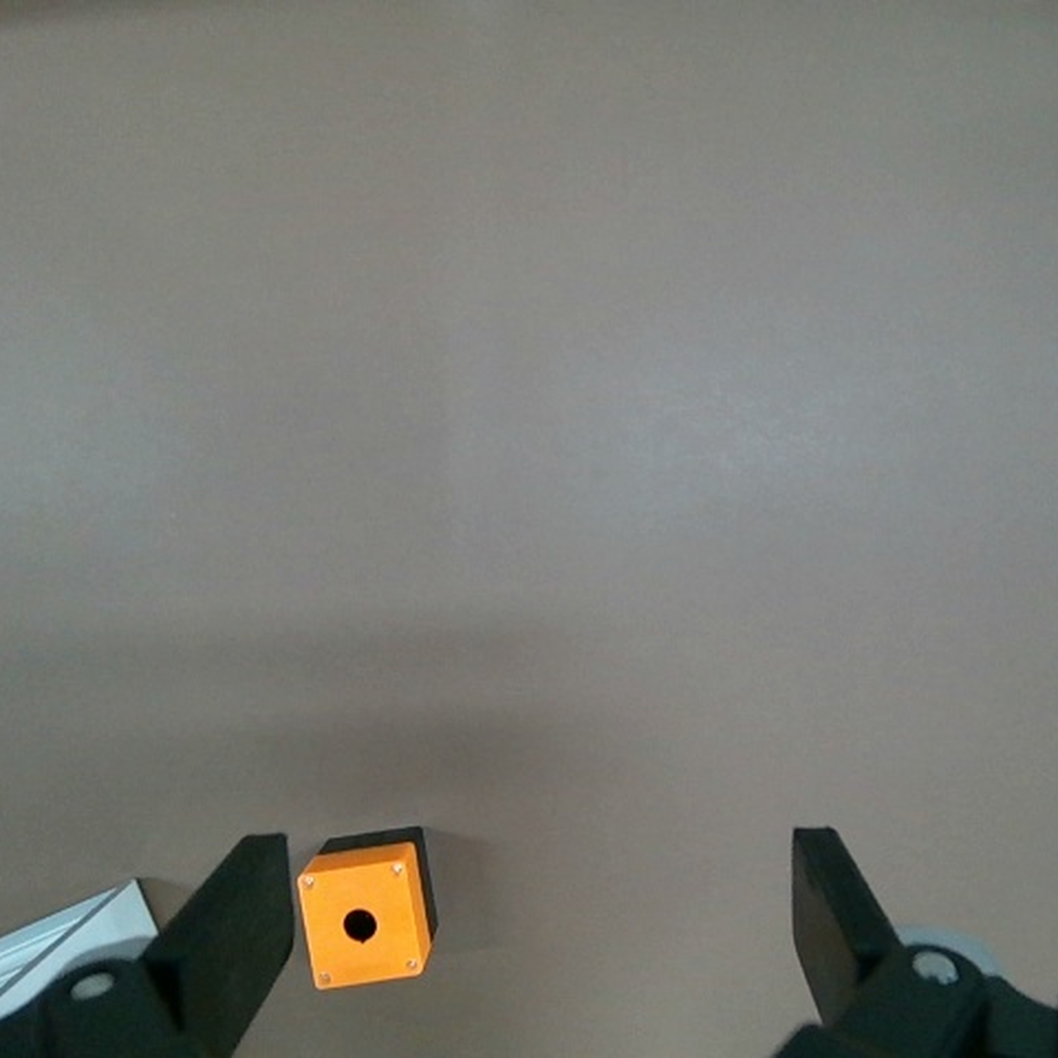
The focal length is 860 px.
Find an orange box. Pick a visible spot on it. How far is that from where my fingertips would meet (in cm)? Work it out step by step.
Where the fingertips would meet: pixel (542, 843), depth: about 16.4 cm
Orange box: pixel (366, 907), depth: about 55.0 cm
Ahead = object depth - fingertip depth = 55.0 - 16.4 = 38.6 cm
Right of the fingertips: about -13.9 cm
Down from the fingertips: about 18.3 cm
Total distance = sqrt(ahead^2 + right^2 + down^2) = sqrt(38.6^2 + (-13.9)^2 + 18.3^2) = 44.9 cm
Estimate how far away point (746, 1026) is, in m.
0.62
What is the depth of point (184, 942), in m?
0.12
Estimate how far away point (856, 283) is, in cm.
60.5
